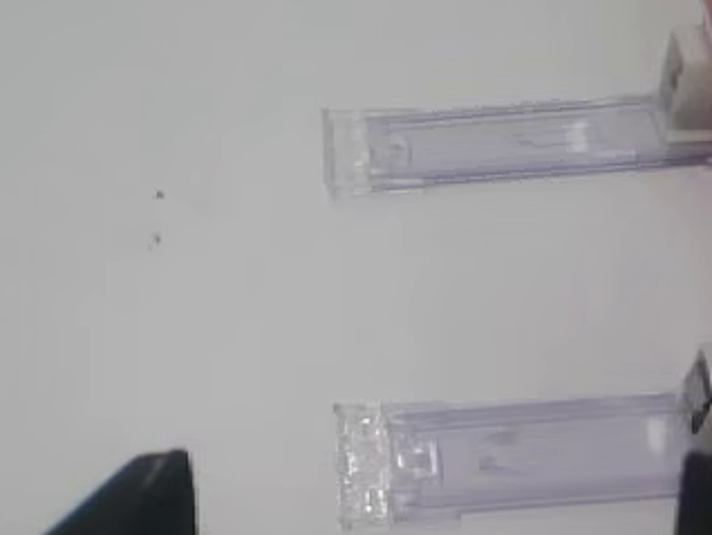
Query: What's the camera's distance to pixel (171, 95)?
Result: roughly 433 millimeters
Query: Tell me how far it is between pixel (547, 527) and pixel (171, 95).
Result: roughly 222 millimeters
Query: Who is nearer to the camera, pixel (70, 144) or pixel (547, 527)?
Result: pixel (547, 527)
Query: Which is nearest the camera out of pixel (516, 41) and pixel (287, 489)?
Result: pixel (287, 489)
